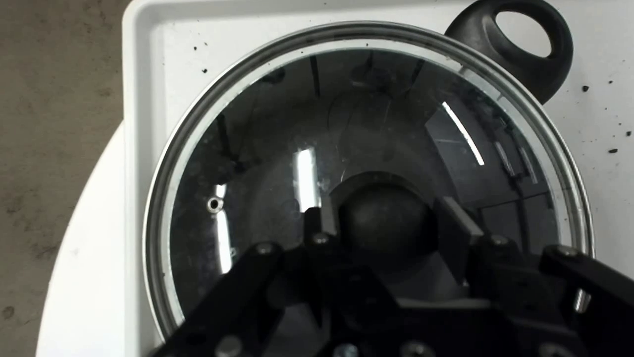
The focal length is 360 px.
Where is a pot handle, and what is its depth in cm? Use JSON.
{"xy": [540, 72], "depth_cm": 23.6}
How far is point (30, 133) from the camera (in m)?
1.062
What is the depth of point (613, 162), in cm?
34.3
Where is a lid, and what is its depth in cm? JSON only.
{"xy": [366, 100], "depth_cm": 22.3}
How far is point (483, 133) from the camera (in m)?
0.217
